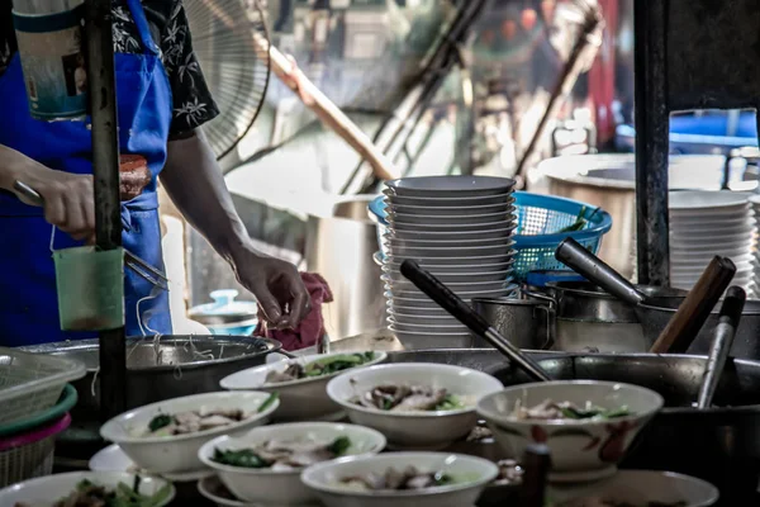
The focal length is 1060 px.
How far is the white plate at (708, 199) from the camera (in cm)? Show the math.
Edges: (668, 199), (748, 199)
True span ≈ 29.2 cm
Span in pixels = 748 - 668 = 80 px
Depth = focal length × true span / span in pixels = 1060 × 29.2 / 80 = 386.9 cm
